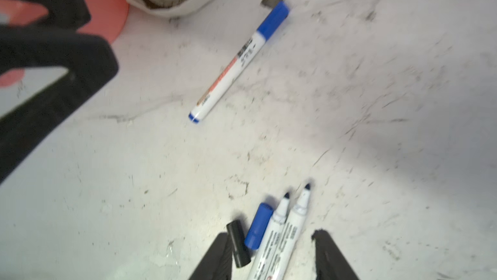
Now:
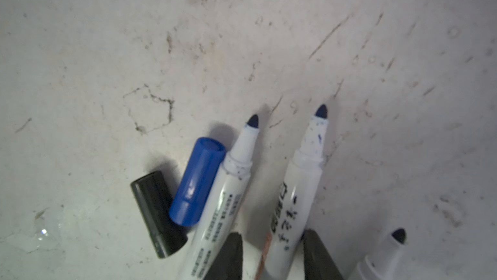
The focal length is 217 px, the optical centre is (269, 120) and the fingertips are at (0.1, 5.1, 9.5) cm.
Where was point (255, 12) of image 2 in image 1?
[288, 144]
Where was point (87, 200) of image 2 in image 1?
[198, 235]
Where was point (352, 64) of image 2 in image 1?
[332, 169]
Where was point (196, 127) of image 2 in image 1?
[259, 197]
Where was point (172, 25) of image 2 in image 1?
[250, 148]
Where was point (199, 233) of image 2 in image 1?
[259, 253]
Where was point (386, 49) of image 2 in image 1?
[348, 163]
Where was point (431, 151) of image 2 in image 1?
[376, 215]
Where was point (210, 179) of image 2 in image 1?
[266, 224]
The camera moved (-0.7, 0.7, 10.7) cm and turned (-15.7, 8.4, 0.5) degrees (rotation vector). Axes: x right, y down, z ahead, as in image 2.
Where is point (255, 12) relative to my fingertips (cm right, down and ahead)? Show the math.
Same point in image 1: (288, 144)
Lens distortion: small, but non-square pixels can throw off triangulation
Depth ~ 8.8 cm
Right of the camera ~ -0.6 cm
Down from the camera ~ -4.0 cm
Offset = (right, down, depth) - fingertips = (-0.6, -4.0, 8.8) - (0.1, 5.1, 9.5) = (-0.7, -9.1, -0.7) cm
Is that point where the fingertips would close? no
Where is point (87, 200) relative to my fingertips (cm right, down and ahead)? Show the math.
Same point in image 1: (198, 235)
Lens distortion: small
Corrected for the turn = (198, 235) rotated by (15.7, -8.4, -0.5) degrees = (171, 172)
Parallax in x = 171 - 87 = 84 px
Pixels from centre = 171 - 269 = -98 px
Depth = (focal length * move right - pixels from centre * move ahead) / parallax = (217 * (-0.7) - (-98) * 10.7) / 84 = (-151.9 - (-1048.6)) / 84 = 896.7 / 84 = 10.7 cm
Right of the camera ~ -9.0 cm
Down from the camera ~ 3.7 cm
Offset = (right, down, depth) - fingertips = (-9.0, 3.7, 10.7) - (0.1, 5.1, 9.5) = (-9.1, -1.4, 1.2) cm
Is that point where the fingertips would close? no
